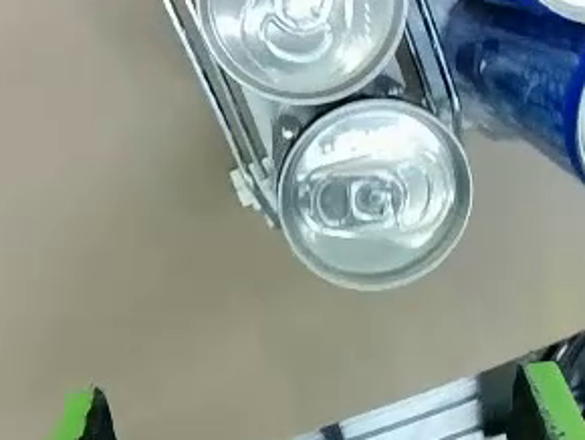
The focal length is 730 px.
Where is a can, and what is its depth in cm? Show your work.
Pixel: (376, 178)
Opposite edges: (279, 194), (471, 194)
Size in the image = 471 - 279 = 192 px
True size ≈ 5.1 cm
Distance = focal length * true size / size in the image = 730 * 5.1 / 192 = 19.4 cm
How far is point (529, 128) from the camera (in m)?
0.20
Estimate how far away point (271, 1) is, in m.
0.17
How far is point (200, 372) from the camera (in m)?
0.35
